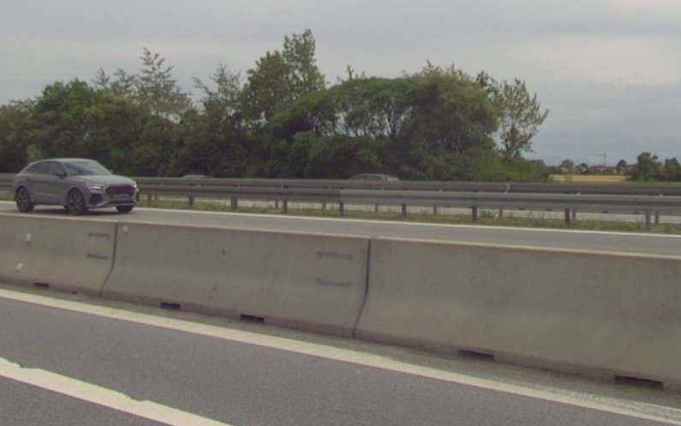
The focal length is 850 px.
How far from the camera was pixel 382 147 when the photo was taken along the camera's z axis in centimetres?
5345

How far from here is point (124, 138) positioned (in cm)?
7502

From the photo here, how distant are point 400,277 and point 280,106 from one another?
183 feet

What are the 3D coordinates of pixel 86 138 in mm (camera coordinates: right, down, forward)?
(-22944, -6481, 75560)

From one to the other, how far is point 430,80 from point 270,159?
1509 centimetres

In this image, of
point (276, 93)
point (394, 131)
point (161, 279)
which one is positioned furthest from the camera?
point (276, 93)

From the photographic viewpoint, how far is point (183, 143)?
6967 centimetres

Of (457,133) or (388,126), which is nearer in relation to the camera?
(457,133)

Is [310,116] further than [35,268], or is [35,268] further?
[310,116]

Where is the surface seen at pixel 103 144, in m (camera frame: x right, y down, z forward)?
(-21.13, -5.93, 74.71)

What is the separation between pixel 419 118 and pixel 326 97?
734 cm

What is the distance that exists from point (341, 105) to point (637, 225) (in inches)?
1480

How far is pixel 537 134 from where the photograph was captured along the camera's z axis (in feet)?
197

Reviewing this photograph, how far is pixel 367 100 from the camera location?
5550 cm

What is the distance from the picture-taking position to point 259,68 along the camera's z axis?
207 ft

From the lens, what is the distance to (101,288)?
9218mm

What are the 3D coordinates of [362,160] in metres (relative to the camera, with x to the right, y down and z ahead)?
(1.30, -3.16, 52.90)

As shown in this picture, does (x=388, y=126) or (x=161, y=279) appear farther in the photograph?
(x=388, y=126)

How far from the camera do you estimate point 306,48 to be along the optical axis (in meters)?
64.8

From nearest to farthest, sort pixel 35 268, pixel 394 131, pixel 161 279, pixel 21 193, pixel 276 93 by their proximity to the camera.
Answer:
pixel 161 279 < pixel 35 268 < pixel 21 193 < pixel 394 131 < pixel 276 93

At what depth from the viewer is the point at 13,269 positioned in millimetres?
10102

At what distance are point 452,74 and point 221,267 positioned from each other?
51514 mm

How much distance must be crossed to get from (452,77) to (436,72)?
1242 millimetres
